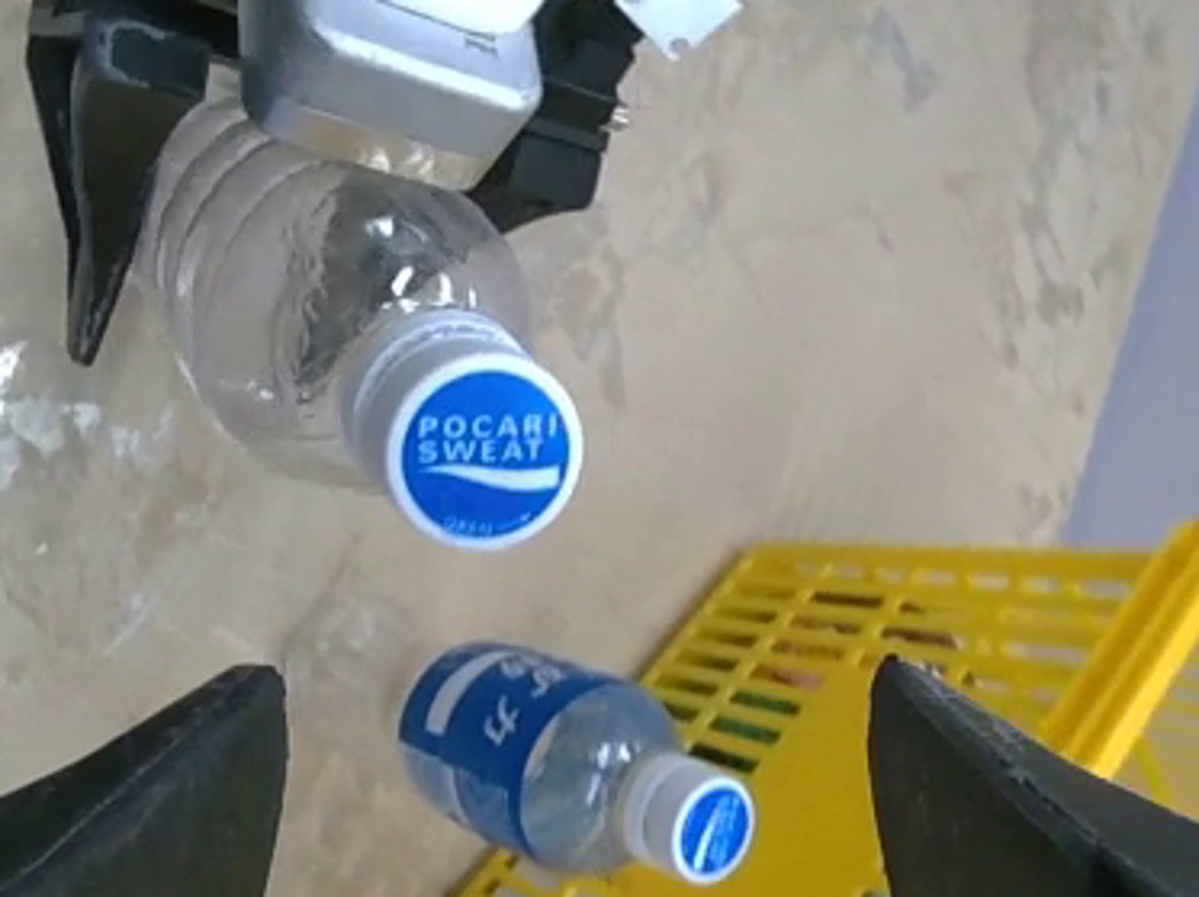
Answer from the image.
Please state which is smaller in reality, the labelled bottle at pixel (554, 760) or the cap at pixel (464, 425).
cap
Using the cap at pixel (464, 425) as the anchor, which vertical direction in the image is the labelled bottle? Answer up or down.
down
Is the labelled bottle positioned nearer to the camera than the cap at pixel (464, 425), or farther away from it? Answer with closer or farther.
farther
